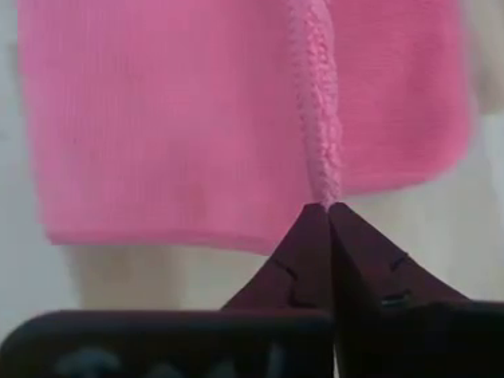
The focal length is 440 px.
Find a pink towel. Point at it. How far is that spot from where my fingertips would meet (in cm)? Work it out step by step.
Where the fingertips would meet: at (317, 220), depth ≈ 10.9 cm
Pink towel: at (165, 27), depth ≈ 16.2 cm
Ahead = object depth − fingertip depth = 16.2 − 10.9 = 5.3 cm
Right of the fingertips ≈ -5.1 cm
Down from the fingertips ≈ -6.3 cm
Distance = √(ahead² + right² + down²) = √(5.3² + (-5.1)² + (-6.3)²) = 9.7 cm
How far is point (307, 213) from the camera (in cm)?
9.8
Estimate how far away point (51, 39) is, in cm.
16.2
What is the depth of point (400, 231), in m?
0.180
